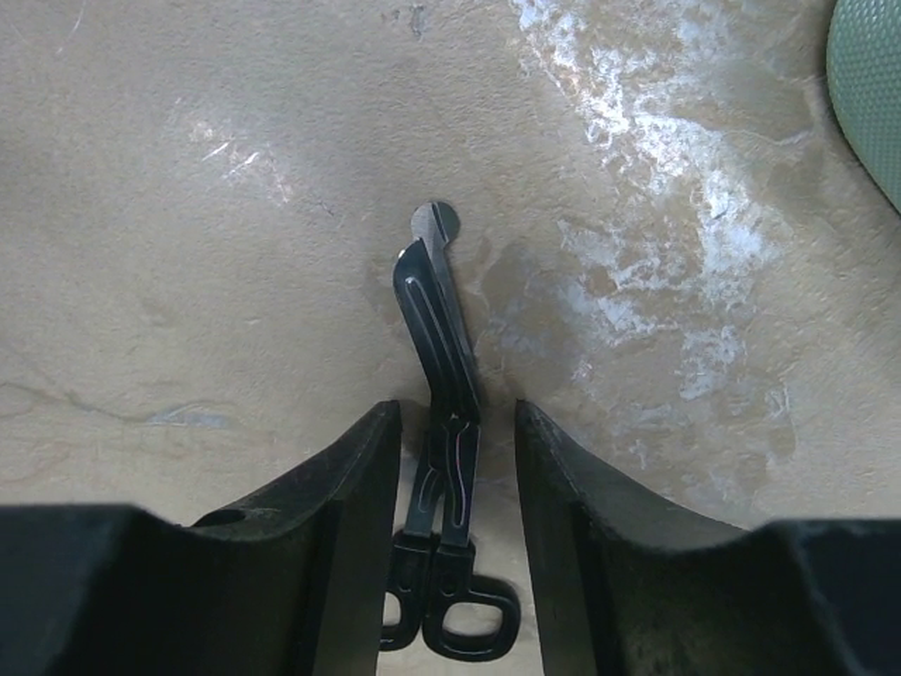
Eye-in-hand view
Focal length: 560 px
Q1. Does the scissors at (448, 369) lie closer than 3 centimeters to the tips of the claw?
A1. Yes.

